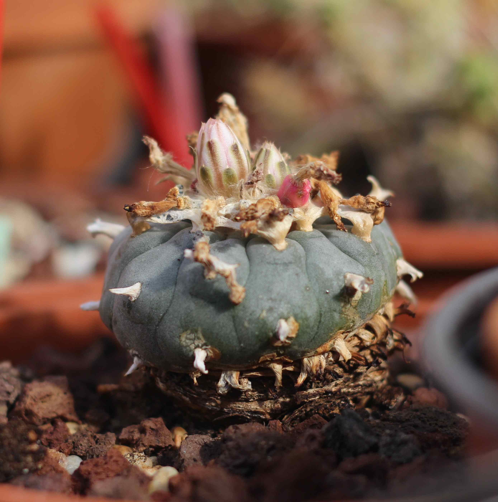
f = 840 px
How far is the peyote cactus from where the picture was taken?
0.108 m
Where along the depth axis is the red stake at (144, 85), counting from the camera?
0.273 m
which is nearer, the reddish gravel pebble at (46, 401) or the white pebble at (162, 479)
the white pebble
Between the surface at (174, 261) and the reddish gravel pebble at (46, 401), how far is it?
0.035 m
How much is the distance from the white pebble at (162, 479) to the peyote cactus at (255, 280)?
0.029 m
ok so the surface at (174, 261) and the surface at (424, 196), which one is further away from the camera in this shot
the surface at (424, 196)
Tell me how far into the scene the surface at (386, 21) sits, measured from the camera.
0.278 m
